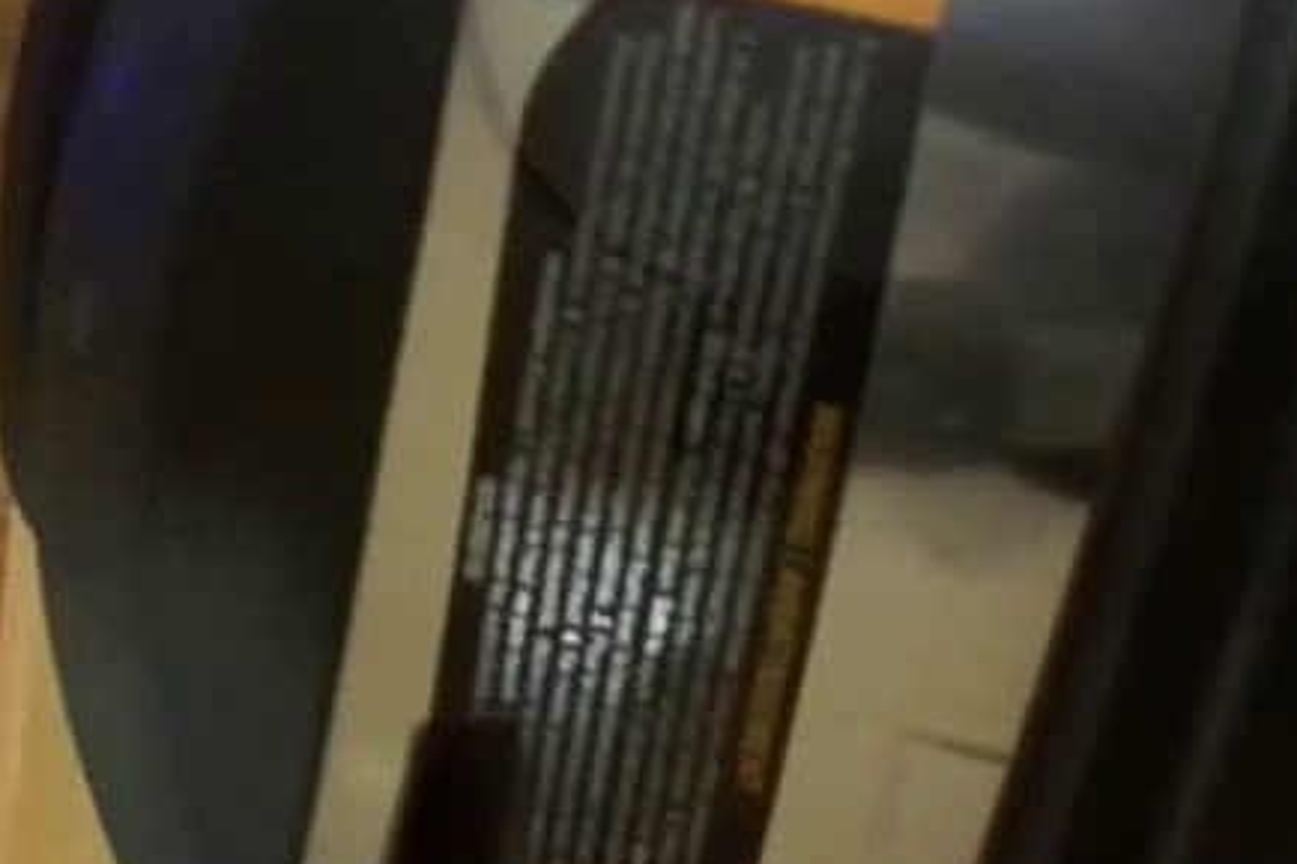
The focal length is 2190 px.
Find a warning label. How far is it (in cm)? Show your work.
Pixel: (733, 79)
Edges: (478, 427), (838, 502)
Apparent size = √((838 − 478)² + (502 − 427)²) = 368 px
Physical size ≈ 3.5 cm
Depth = focal length × physical size / apparent size = 2190 × 3.5 / 368 = 20.8 cm
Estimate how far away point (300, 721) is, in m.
0.226
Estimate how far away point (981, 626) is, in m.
0.208
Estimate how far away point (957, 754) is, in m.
0.213
